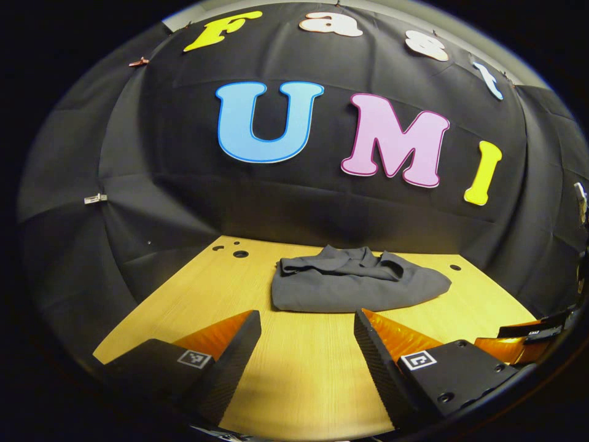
Along the camera's viewing axis, the spot at [167, 299] is 36.5 cm out.
The segment joining the garment at [346, 283] and the spot at [167, 299] has a length of 43.4 cm.
Looking through the camera, the spot at [279, 173] is about 60.7 cm away.
The z-distance from the camera to the spot at [379, 149] is 52.9 cm.
How much farther the spot at [284, 146] is than the garment at [346, 283] from the camera: 13.5 cm.
Measured from the camera, the spot at [395, 149] is 52.0 cm away.
The spot at [285, 97] sits 49.0 cm from the camera.
From the viewpoint of this photo, the spot at [426, 162] is 52.1 cm away.
